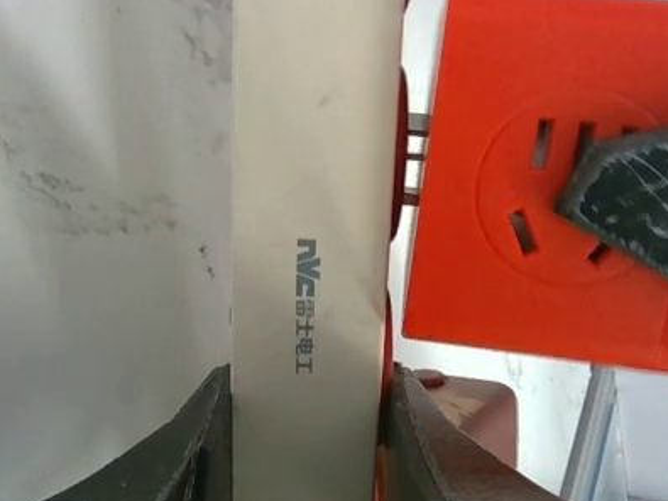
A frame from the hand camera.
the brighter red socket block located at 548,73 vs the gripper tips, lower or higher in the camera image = Higher.
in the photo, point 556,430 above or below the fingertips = Below.
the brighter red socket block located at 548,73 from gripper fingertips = 81 mm.
